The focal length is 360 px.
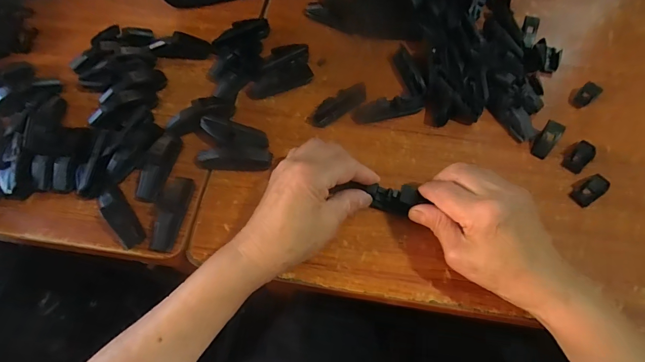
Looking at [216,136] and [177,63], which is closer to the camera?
[216,136]

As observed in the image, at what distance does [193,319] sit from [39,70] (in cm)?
38.7

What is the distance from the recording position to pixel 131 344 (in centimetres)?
26.4

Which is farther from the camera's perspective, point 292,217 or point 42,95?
point 42,95

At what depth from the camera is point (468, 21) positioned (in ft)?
1.486

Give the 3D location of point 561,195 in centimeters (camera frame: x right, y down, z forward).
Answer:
(24.0, 1.5, 36.6)

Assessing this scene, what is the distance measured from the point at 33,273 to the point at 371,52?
0.681 m

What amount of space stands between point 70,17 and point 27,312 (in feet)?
1.650

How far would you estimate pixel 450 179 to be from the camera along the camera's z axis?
0.314 metres

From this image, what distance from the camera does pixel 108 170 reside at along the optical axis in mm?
359

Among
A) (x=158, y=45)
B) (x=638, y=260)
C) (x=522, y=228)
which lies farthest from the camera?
(x=158, y=45)

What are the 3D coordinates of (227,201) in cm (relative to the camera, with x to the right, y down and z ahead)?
(-9.2, 2.0, 35.2)

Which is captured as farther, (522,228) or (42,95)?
(42,95)

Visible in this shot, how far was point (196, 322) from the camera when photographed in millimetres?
271

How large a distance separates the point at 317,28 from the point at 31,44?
36.8 centimetres

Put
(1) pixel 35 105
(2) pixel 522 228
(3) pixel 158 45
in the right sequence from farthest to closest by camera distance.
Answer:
(3) pixel 158 45
(1) pixel 35 105
(2) pixel 522 228

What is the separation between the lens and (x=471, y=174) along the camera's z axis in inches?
11.97

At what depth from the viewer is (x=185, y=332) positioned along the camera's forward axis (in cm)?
26.8

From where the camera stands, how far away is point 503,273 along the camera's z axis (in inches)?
10.67

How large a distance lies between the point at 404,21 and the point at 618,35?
28.0 cm

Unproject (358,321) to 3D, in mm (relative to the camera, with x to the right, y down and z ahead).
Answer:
(43, 167, 433)

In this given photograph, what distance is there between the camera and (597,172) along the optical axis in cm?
37.3

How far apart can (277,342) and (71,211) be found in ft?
0.840
